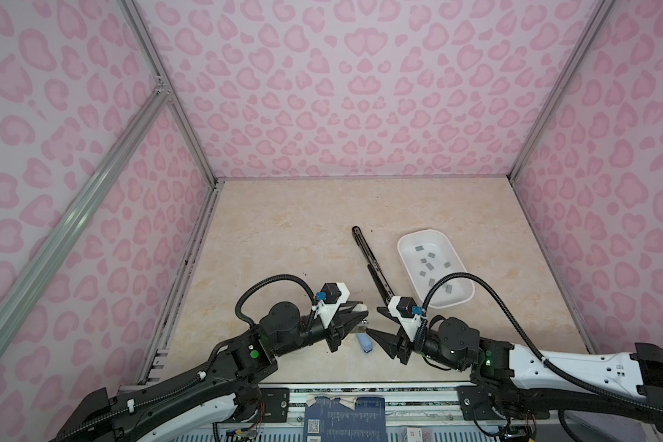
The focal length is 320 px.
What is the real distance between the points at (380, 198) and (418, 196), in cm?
14.1
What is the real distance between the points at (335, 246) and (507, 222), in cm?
60.7
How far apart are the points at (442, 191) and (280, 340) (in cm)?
83.9
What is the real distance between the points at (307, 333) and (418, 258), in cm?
49.3
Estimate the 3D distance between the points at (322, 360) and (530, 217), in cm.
89.5
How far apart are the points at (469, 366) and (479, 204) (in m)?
0.690
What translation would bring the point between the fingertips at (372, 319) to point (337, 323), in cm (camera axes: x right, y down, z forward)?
-7.6, -2.2, -8.3
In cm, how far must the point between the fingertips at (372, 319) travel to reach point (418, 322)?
12.9
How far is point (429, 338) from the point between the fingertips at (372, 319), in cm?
13.7
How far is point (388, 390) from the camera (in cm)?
78.2
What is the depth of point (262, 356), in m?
0.590
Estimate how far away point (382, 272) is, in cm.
98.0
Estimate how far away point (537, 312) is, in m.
0.897
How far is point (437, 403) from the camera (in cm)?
76.0
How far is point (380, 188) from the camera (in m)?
1.205
